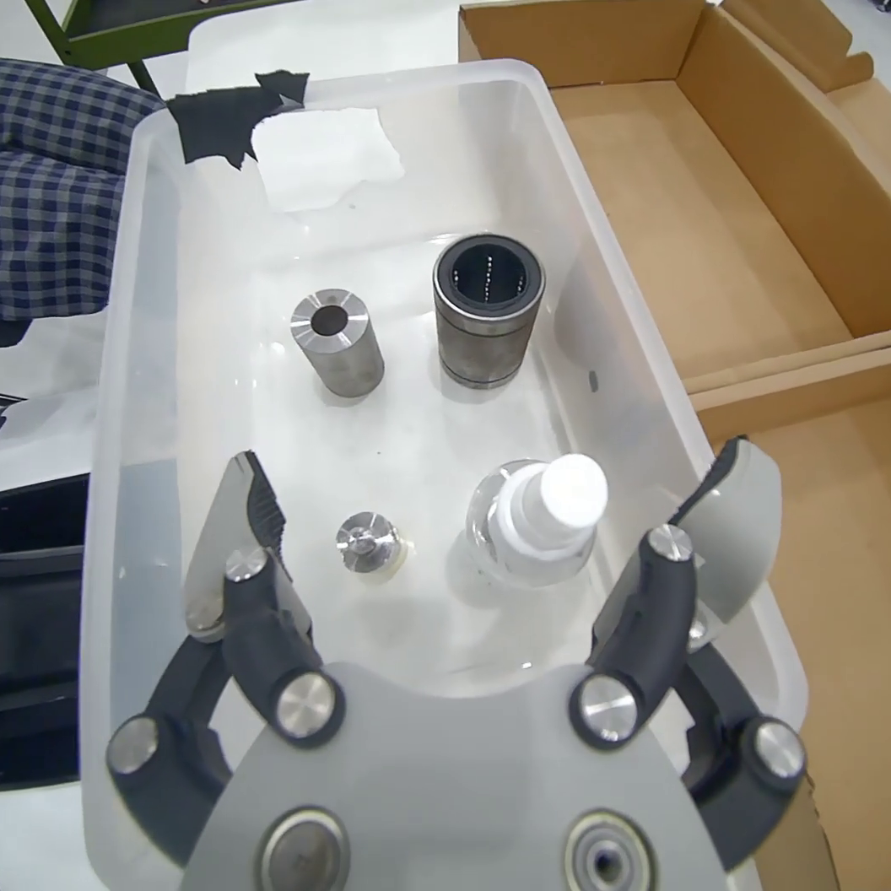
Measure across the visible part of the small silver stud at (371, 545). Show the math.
True size: about 2.4 cm
Edges: (345, 566), (394, 527)
Apparent size = sqrt((394 - 345)^2 + (566 - 527)^2) = 63 px
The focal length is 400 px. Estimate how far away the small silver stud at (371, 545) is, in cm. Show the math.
Depth = focal length * true size / apparent size = 400 * 2.4 / 63 = 15.2 cm
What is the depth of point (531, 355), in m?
0.25
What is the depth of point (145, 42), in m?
0.60
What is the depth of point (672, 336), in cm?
25.5
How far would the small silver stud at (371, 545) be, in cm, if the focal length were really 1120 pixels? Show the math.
Depth = focal length * true size / apparent size = 1120 * 2.4 / 63 = 42.7 cm
